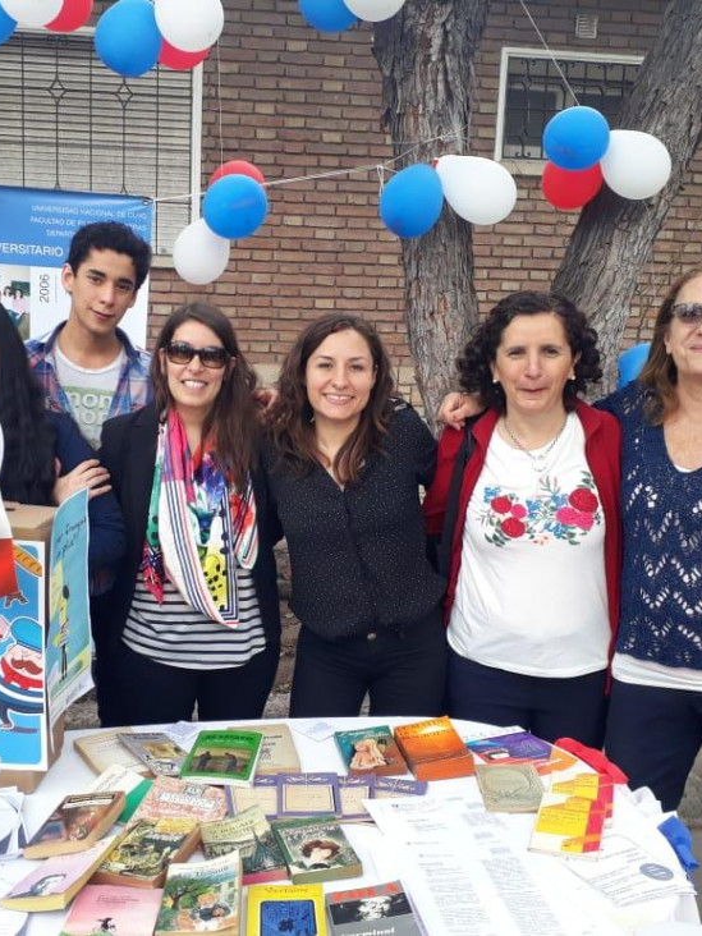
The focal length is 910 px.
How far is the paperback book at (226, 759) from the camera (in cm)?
188.7
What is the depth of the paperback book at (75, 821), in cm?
156.9
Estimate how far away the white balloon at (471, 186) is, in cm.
322.9
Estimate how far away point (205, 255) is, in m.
3.75
